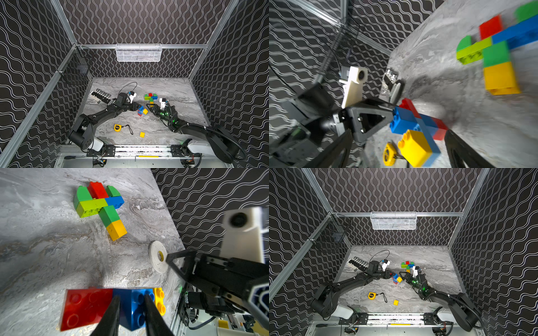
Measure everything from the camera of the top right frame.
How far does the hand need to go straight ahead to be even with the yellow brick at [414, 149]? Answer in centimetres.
The approach depth from the fingertips to the yellow brick at [414, 149] is about 1.2 cm.
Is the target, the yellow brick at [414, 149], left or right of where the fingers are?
From the hand's current position, the yellow brick at [414, 149] is to the right.
